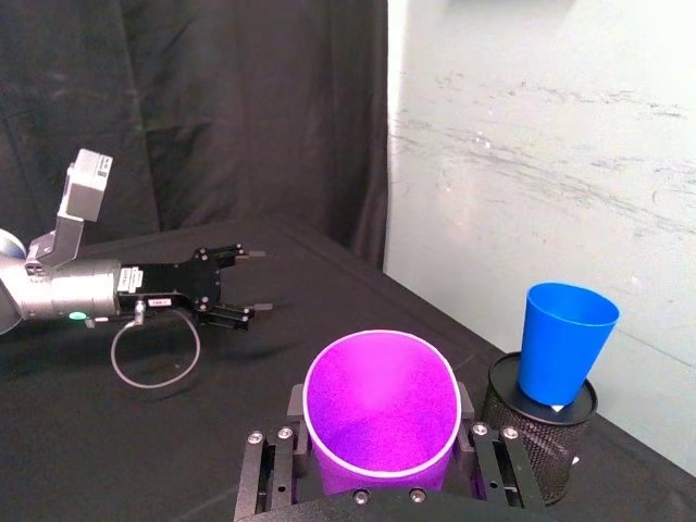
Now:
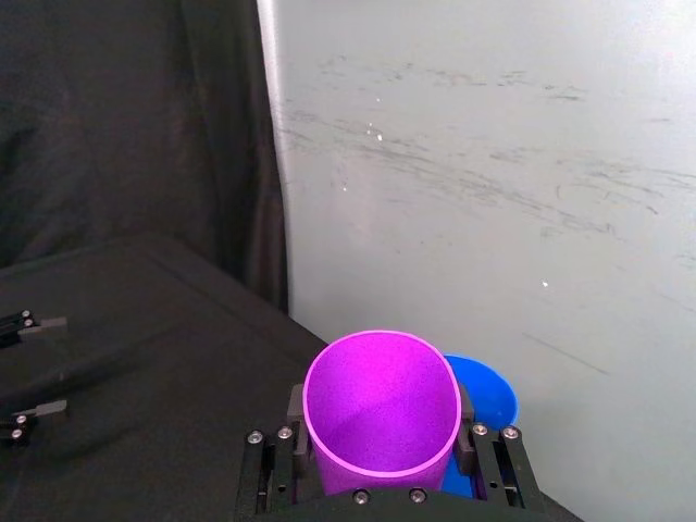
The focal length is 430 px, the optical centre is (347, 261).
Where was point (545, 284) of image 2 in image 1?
[634, 279]
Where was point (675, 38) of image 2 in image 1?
out of view
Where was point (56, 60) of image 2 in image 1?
[235, 70]
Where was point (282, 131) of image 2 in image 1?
[394, 136]
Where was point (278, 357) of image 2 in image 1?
[397, 312]
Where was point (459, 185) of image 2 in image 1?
[559, 189]
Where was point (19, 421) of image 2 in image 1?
[245, 311]
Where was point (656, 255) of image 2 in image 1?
out of view
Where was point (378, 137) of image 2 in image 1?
[486, 145]
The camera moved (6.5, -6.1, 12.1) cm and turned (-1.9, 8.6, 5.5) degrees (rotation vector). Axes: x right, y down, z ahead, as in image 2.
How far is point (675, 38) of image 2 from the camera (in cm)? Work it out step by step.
Match in image 1: out of view, so can't triangulate
Depth ~ 39.4 cm
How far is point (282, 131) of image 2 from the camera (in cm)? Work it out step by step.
Match in image 1: (394, 136)
Lens distortion: small
Without the rotation = (394, 136) rotated by (1.9, -8.6, -5.5) degrees = (317, 120)
Parallax in x = 317 - 282 = 35 px
Pixels from centre = 317 - 347 = -30 px
Depth = (focal length * move right - pixels from centre * move ahead) / parallax = (430 * 6.5 - (-30) * 12.1) / 35 = (2795 - (-363)) / 35 = 3158 / 35 = 90.2 cm
